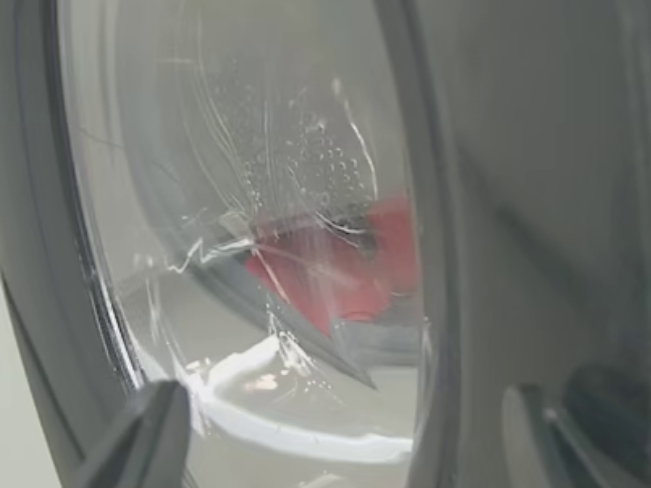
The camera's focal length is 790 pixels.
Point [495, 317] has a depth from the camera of 5.0 inches.
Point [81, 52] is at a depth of 10.4 inches.
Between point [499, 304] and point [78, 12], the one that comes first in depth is point [499, 304].
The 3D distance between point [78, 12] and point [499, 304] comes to 7.3 inches.
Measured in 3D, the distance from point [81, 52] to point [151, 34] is 1.2 inches.
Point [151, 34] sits 9.8 inches from the camera.
